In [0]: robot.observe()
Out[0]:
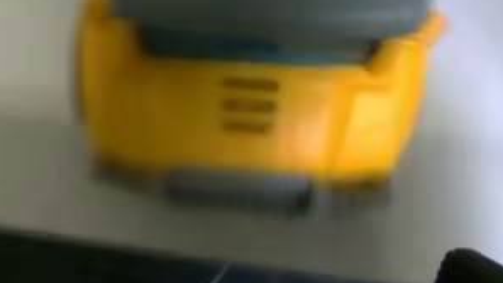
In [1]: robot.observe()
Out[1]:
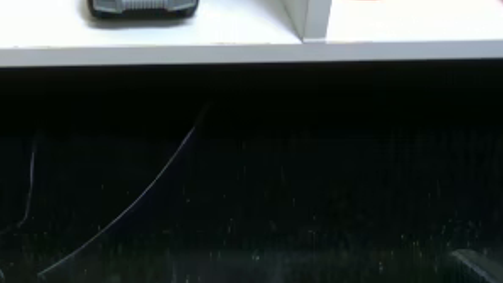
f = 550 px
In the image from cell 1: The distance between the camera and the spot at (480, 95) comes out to forty-five centimetres.
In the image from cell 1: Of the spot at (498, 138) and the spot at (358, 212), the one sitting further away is the spot at (498, 138).
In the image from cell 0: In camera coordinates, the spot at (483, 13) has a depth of thirteen centimetres.
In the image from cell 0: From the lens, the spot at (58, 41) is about twelve centimetres away.
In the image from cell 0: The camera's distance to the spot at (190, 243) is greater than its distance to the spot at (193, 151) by three centimetres.
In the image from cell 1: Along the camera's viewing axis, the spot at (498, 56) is thirty-two centimetres out.
